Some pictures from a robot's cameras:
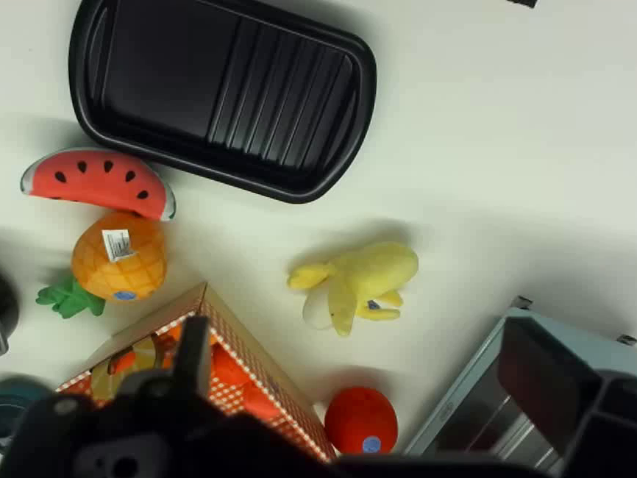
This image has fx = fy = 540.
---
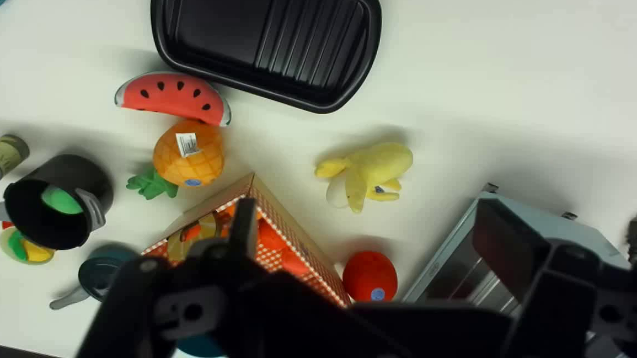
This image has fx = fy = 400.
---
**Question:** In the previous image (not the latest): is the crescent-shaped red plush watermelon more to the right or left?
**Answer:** Left.

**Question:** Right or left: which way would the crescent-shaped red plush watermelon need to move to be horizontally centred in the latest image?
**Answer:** Right.

